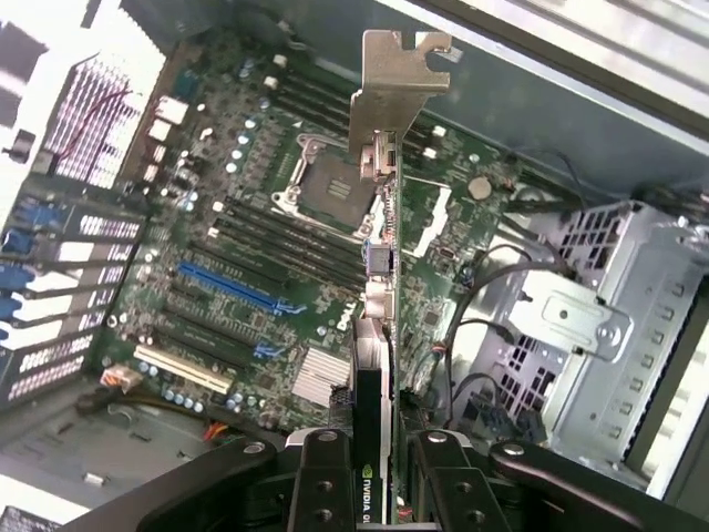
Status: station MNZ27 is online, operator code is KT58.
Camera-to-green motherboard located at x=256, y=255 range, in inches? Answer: Maybe 15.1 inches.
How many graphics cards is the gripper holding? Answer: It is holding one graphics card.
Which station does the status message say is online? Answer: MNZ27
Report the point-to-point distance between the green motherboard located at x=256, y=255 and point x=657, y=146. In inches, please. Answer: They're about 12.0 inches apart.
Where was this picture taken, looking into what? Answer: An open computer case
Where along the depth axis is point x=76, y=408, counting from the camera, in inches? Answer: Depth: 12.8 inches.
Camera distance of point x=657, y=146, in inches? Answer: I'd say 10.5 inches.
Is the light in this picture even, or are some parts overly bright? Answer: Some parts are overly bright, especially along the left edge.
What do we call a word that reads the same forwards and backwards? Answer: It is called a palindrome.
